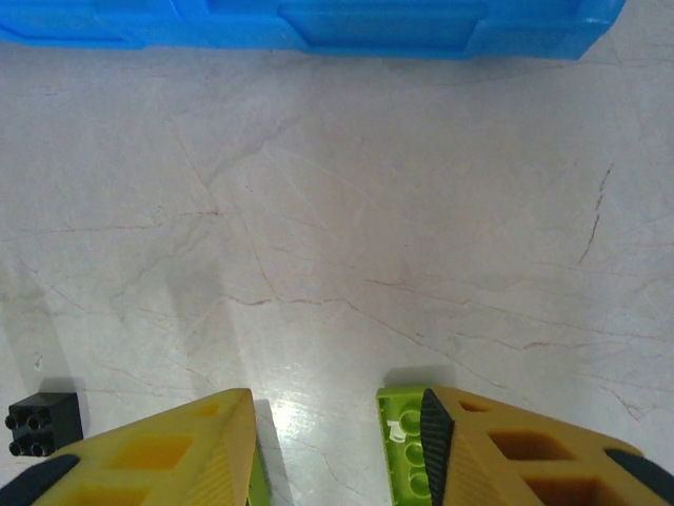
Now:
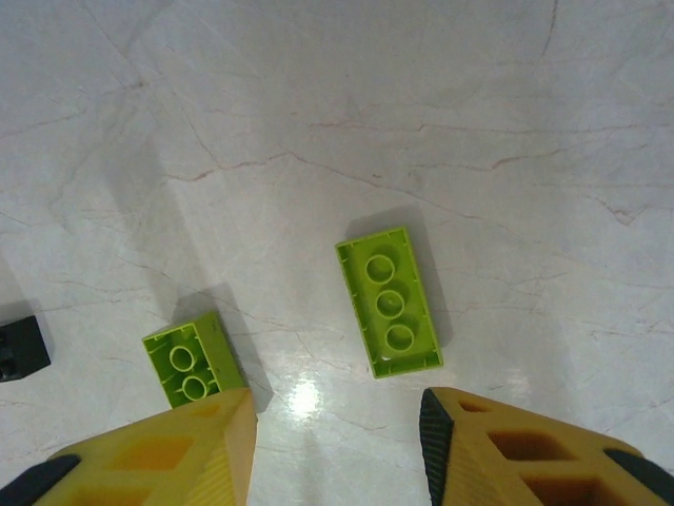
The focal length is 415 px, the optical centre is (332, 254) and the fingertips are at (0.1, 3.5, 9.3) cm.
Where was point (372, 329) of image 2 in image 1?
[397, 472]
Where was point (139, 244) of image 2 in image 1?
[190, 349]
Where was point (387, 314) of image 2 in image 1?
[413, 462]
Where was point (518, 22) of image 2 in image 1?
[562, 232]
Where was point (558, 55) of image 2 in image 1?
[592, 266]
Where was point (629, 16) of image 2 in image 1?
[657, 247]
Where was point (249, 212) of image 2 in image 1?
[297, 343]
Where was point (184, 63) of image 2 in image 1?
[260, 204]
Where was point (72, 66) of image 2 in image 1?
[155, 185]
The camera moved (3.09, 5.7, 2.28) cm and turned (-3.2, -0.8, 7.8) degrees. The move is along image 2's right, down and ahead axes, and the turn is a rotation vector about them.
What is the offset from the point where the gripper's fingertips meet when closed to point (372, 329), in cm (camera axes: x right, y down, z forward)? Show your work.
Match in image 1: (397, 472)
Lens distortion: small
Without the rotation = (397, 472) rotated by (3.2, 0.8, -7.8) degrees = (428, 433)
Parallax in y = 433 - 329 = 104 px
Pixels from centre = 433 - 254 = 179 px
Depth = (focal length * move down - pixels from centre * move ahead) / parallax = (415 * 5.7 - 179 * 2.28) / 104 = (2365.5 - 408.12) / 104 = 1957.38 / 104 = 18.8 cm
Right of the camera = (x - centre x) * depth / focal length = (372 - 332) * 18.8 / 415 = 1.8 cm
Down from the camera = (y - centre y) * depth / focal length = (329 - 254) * 18.8 / 415 = 3.4 cm
Offset = (right, down, depth) - fingertips = (1.8, 3.4, 18.8) - (0.1, 3.5, 9.3) = (1.7, -0.1, 9.5) cm
Is that point where the fingertips would close? no
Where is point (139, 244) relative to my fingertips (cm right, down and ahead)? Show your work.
Match in image 1: (190, 349)
Lens distortion: small
Without the rotation = (190, 349) rotated by (3.2, 0.8, -7.8) degrees = (211, 342)
Parallax in y = 342 - 244 = 98 px
Pixels from centre = 342 - 254 = 88 px
Depth = (focal length * move down - pixels from centre * move ahead) / parallax = (415 * 5.7 - 88 * 2.28) / 98 = (2365.5 - 200.64) / 98 = 2164.86 / 98 = 22.1 cm
Right of the camera = (x - centre x) * depth / focal length = (139 - 332) * 22.1 / 415 = -10.3 cm
Down from the camera = (y - centre y) * depth / focal length = (244 - 254) * 22.1 / 415 = -0.5 cm
Offset = (right, down, depth) - fingertips = (-10.3, -0.5, 22.1) - (0.1, 3.5, 9.3) = (-10.4, -4.0, 12.8) cm
Is that point where the fingertips would close? no
